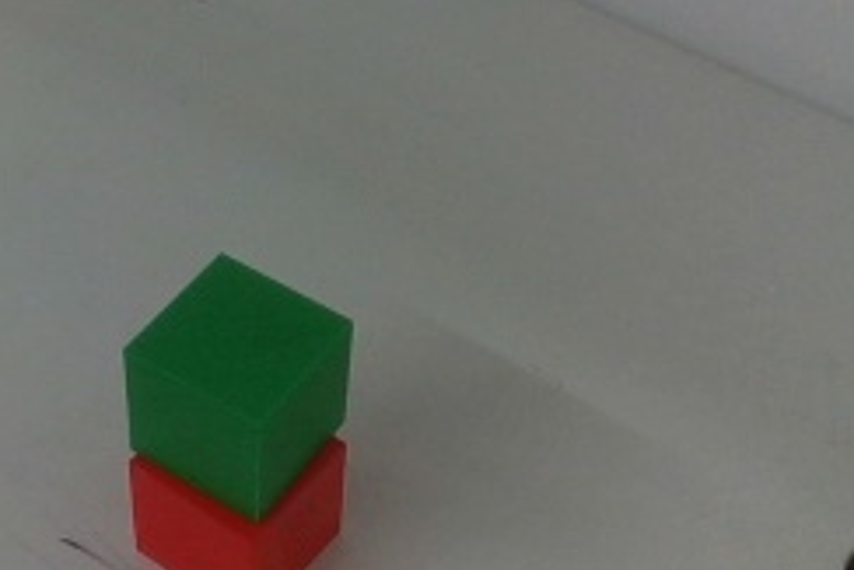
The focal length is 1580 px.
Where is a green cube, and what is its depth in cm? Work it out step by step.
Pixel: (236, 361)
Endpoints: (179, 473), (290, 291)
Size in the image = sqrt((290 - 179)**2 + (473 - 291)**2) = 213 px
Real size ~ 6.6 cm
Depth = focal length * real size / size in the image = 1580 * 6.6 / 213 = 49.0 cm
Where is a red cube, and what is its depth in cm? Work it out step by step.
Pixel: (243, 561)
Endpoints: (136, 547), (338, 528)
Size in the image = sqrt((338 - 136)**2 + (547 - 528)**2) = 203 px
Real size ~ 6.7 cm
Depth = focal length * real size / size in the image = 1580 * 6.7 / 203 = 52.1 cm
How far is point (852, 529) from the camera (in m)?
0.546
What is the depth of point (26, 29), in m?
0.737
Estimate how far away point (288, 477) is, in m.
0.480
